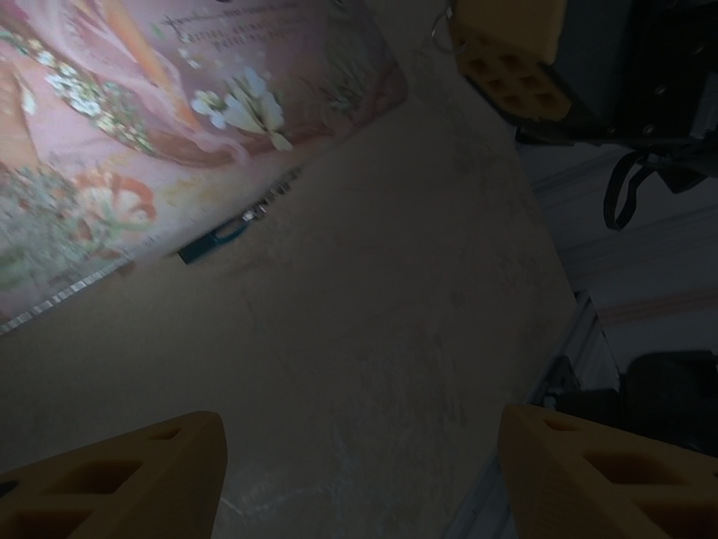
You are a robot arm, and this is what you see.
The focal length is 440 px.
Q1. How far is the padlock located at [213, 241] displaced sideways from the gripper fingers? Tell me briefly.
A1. Close to 62 mm to the left.

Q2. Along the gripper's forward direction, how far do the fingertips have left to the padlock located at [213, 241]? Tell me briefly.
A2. 105 mm.

